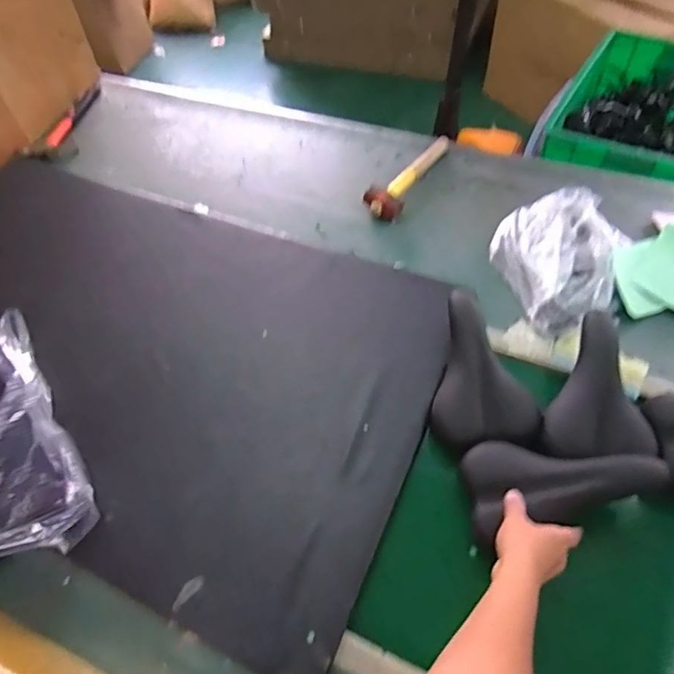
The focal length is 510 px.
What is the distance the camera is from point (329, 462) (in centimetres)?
78.9

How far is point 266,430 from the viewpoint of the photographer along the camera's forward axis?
0.83 meters

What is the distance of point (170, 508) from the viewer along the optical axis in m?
0.78

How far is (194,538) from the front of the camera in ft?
2.48

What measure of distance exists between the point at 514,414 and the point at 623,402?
0.15 meters

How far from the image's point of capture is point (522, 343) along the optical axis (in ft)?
2.96

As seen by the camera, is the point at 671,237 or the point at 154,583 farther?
the point at 671,237

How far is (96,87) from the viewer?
1399 mm

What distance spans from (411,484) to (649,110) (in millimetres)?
1274

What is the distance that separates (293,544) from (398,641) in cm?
18.7

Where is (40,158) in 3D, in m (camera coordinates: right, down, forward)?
(-0.751, -0.452, 1.268)

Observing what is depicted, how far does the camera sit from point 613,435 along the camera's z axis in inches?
28.75

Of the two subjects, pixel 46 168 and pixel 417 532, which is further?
pixel 46 168

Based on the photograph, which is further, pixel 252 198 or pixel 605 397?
pixel 252 198

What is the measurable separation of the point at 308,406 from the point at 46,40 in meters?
1.20

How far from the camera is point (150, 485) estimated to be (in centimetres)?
80.2

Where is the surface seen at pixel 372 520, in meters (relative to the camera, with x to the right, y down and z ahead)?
(0.052, 0.268, 0.745)

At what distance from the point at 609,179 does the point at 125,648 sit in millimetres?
1232

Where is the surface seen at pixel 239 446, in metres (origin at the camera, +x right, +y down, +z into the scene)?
(-0.158, 0.177, 0.820)

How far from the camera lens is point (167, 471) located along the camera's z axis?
81.3cm

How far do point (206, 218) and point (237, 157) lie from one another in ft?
0.71

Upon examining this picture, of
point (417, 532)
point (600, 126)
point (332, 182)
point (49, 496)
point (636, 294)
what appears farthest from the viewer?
point (600, 126)

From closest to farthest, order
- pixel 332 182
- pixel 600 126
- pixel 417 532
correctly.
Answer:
pixel 417 532 → pixel 332 182 → pixel 600 126
